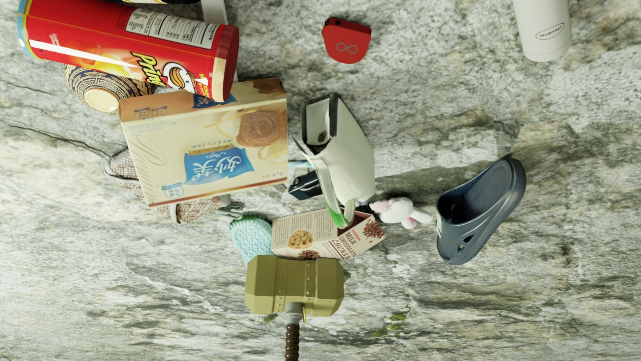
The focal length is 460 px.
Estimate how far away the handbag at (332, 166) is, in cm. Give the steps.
Edge pixels: (311, 100), (362, 204)
Physical size ~ 16.4 cm
Size in the image = sqrt((362 - 311)**2 + (204 - 100)**2) = 116 px
Distance = focal length * physical size / size in the image = 460 * 16.4 / 116 = 65.0 cm
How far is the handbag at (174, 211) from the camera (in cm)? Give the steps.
Edge pixels: (105, 163), (214, 211)
Physical size ~ 20.1 cm
Size in the image = sqrt((214 - 105)**2 + (211 - 163)**2) = 119 px
Distance = focal length * physical size / size in the image = 460 * 20.1 / 119 = 77.7 cm
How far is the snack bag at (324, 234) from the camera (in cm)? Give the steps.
Edge pixels: (271, 232), (384, 234)
Physical size ~ 22.4 cm
Size in the image = sqrt((384 - 271)**2 + (234 - 232)**2) = 113 px
Distance = focal length * physical size / size in the image = 460 * 22.4 / 113 = 91.2 cm
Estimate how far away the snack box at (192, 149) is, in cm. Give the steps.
Edge pixels: (129, 154), (286, 129)
Physical size ~ 21.8 cm
Size in the image = sqrt((286 - 129)**2 + (154 - 129)**2) = 159 px
Distance = focal length * physical size / size in the image = 460 * 21.8 / 159 = 63.1 cm
